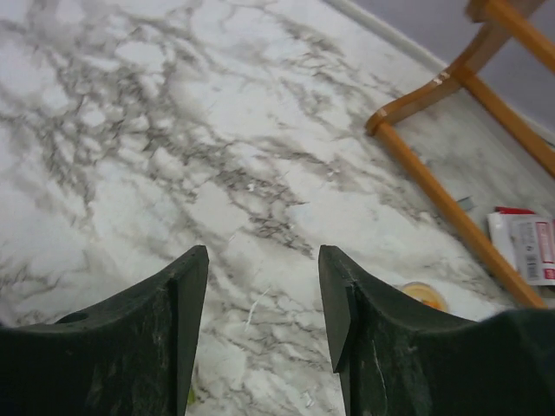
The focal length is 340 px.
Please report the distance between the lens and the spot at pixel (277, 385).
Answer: I'd say 0.268 m.
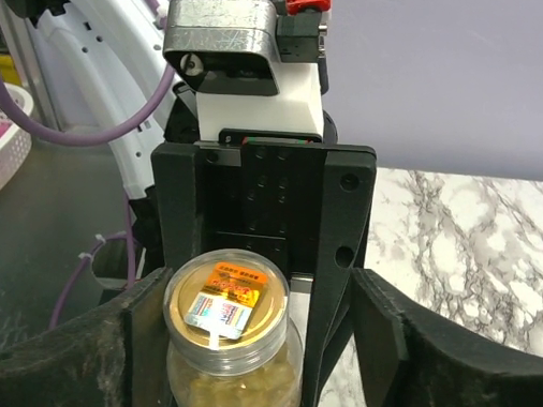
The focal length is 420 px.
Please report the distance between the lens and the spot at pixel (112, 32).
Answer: I'd say 0.344 m.
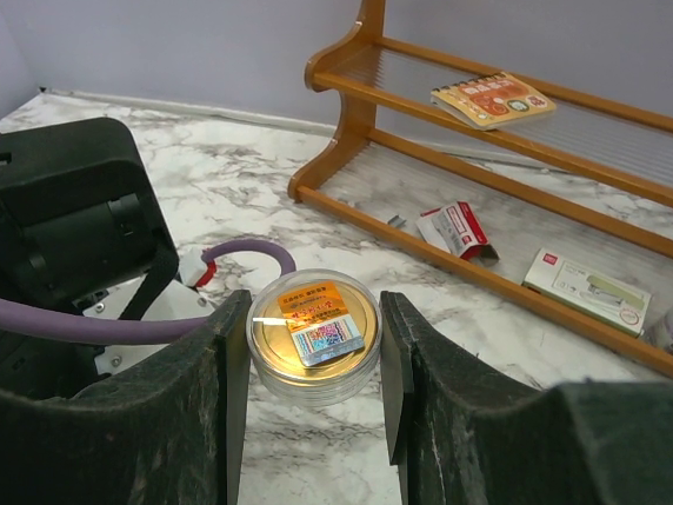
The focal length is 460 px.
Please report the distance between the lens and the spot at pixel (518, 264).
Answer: I'd say 0.522 m.
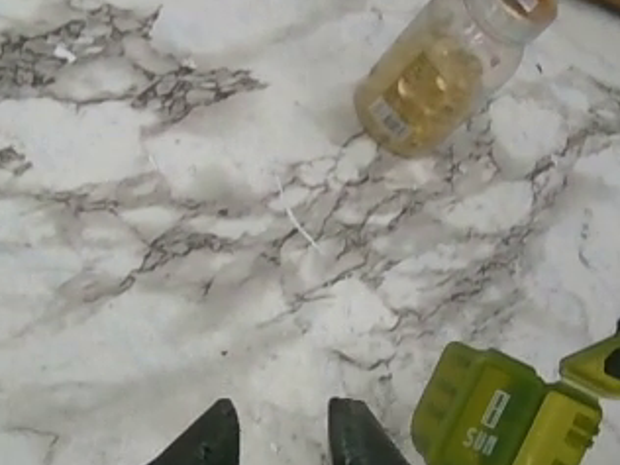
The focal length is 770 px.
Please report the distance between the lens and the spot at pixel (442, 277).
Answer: I'd say 0.365 m.
